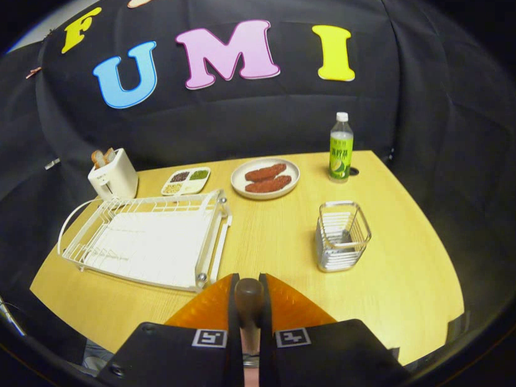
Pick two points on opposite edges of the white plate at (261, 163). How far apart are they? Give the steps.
True span ≈ 19.7 cm
Edges: (230, 178), (298, 178)
Span in pixels = 298 - 230 = 68 px
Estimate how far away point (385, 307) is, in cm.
22.7
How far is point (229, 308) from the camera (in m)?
0.09
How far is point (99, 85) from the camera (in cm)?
55.9
